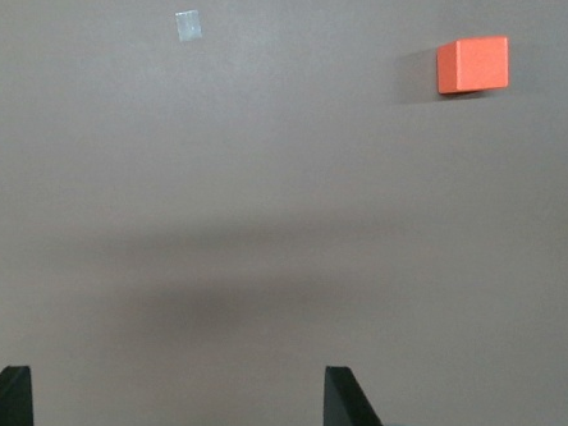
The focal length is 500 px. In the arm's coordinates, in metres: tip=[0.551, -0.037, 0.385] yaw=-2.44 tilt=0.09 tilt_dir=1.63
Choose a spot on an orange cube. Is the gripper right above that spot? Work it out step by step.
Orange cube: pixel (472, 63)
Spot straight below the gripper: (220, 191)
Gap right in the image ≈ 0.247 m
Gap up in the image ≈ 0.128 m
Image right, in the arm's axes = (cos(yaw), sin(yaw)) = (cos(-2.44), sin(-2.44)) = (-0.764, -0.645)
Image up, in the arm's axes = (-sin(yaw), cos(yaw)) = (0.645, -0.764)
Move = gap right × image right + gap up × image up = 0.247 × (-0.764, -0.645) + 0.128 × (0.645, -0.764) = (-0.106, -0.257) m
New position = tip + move = (0.551, -0.037) + (-0.106, -0.257) = (0.445, -0.294) m
Length of the move = √((-0.106)² + (-0.257)²) = 0.278 m
Lined up (within 0.02 m)? 0.278 ≥ 0.02, so no
